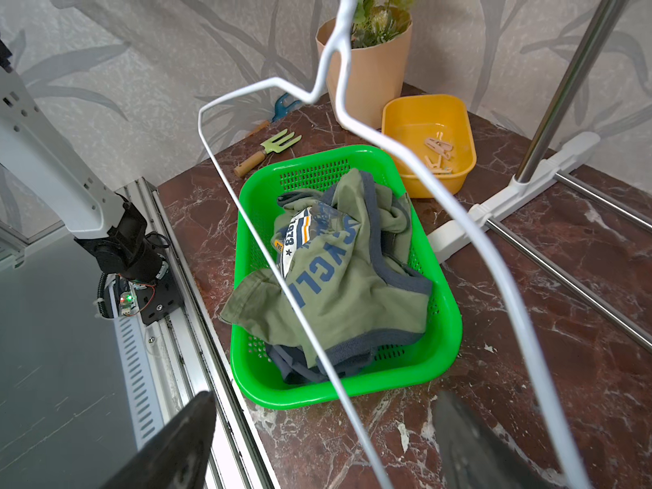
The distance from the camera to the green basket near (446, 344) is 292 mm.
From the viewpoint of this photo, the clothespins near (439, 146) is 581 mm away.
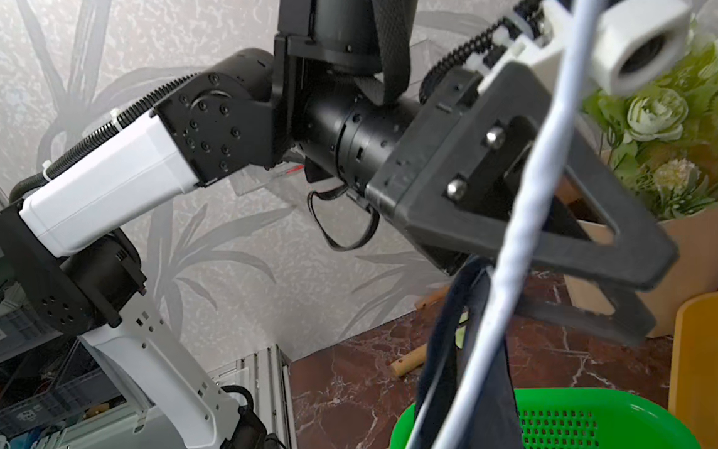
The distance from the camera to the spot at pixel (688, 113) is 524 mm.
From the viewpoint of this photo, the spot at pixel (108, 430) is 758 mm away.
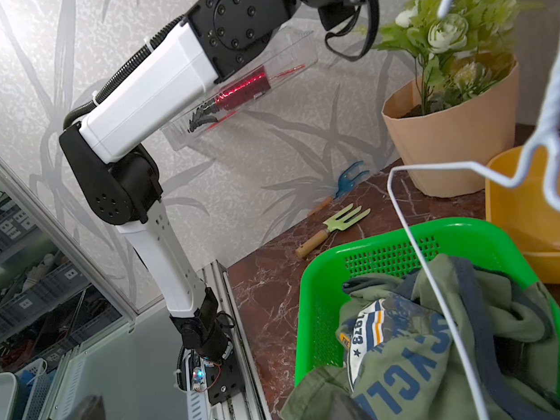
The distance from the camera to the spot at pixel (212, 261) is 871 mm.
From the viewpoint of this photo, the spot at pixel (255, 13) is 242 mm away.
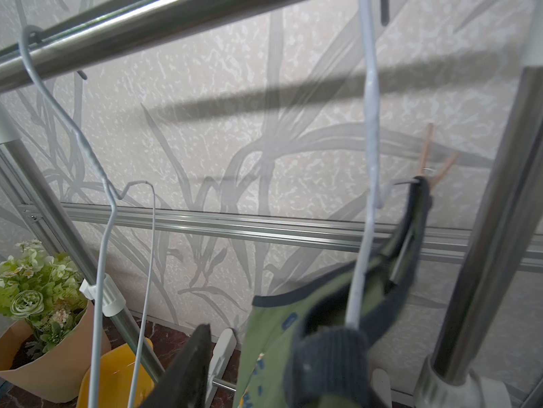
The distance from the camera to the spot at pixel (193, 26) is 101 mm.
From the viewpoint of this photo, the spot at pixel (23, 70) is 142 mm away.
